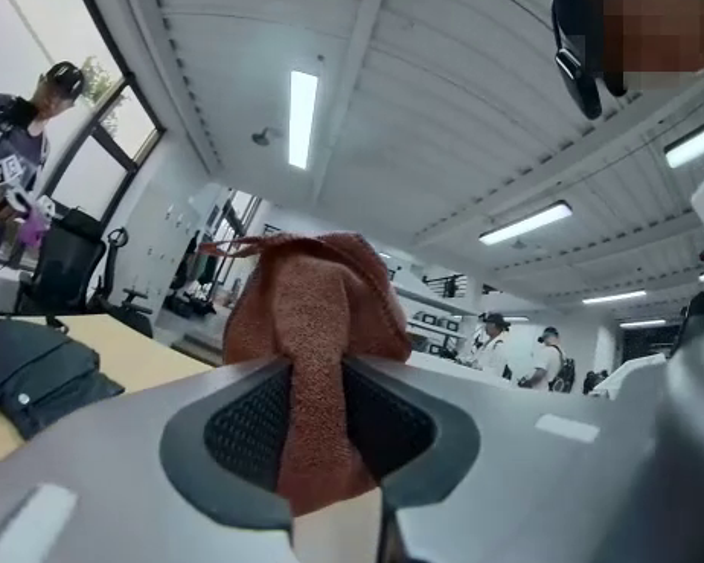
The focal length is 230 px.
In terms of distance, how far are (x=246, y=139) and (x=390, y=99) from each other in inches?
77.19

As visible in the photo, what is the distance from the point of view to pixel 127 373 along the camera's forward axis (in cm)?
46.6

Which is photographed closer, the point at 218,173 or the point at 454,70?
the point at 454,70

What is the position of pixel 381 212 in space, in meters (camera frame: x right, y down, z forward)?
(0.484, -1.060, 3.518)

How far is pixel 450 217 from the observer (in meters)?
3.079

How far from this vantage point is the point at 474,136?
1684 mm

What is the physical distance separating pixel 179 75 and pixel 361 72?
1.936 meters

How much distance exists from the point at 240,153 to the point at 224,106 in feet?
3.020

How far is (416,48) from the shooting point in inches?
41.75

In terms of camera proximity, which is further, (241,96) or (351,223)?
(351,223)

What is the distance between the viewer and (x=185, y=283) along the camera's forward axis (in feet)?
10.076

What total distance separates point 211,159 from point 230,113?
120.1cm

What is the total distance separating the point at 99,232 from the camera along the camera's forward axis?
3.509ft

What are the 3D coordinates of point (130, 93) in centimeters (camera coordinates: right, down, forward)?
(-220.6, -185.1, 117.9)

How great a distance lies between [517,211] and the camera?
2.405 meters

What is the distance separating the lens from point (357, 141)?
2115 millimetres

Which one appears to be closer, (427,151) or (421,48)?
(421,48)
